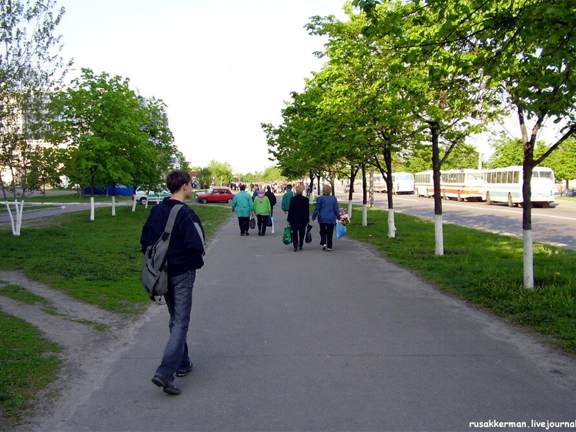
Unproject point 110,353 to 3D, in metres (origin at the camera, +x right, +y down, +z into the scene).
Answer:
(-1.84, 1.43, 5.79)

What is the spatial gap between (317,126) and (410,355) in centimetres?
1297

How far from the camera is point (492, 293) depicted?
324 inches

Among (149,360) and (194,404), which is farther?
(149,360)

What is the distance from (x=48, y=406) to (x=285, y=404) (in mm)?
1839

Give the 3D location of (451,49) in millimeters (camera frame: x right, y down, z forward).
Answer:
(2350, -2388, 8082)

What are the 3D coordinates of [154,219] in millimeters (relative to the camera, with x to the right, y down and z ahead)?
(-1143, 30, 4792)

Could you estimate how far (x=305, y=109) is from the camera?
21415 mm

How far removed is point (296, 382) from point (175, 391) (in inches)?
39.9

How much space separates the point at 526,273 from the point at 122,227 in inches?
661

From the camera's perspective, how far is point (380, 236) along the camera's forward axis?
1783 centimetres

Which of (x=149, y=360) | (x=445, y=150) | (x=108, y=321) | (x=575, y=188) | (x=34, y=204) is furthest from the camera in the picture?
(x=575, y=188)

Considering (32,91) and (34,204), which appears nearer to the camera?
(32,91)

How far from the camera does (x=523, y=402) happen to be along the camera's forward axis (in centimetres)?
435

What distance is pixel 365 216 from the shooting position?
22.7m

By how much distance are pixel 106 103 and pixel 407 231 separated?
1335 centimetres

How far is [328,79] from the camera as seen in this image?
15.8m

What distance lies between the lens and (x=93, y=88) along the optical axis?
23501mm

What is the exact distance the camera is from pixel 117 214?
3050 cm

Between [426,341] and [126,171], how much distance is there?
20829mm

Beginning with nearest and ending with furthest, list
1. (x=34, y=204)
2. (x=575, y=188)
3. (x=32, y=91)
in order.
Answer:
(x=32, y=91) → (x=34, y=204) → (x=575, y=188)

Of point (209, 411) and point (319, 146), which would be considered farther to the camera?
point (319, 146)

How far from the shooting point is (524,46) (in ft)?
24.3
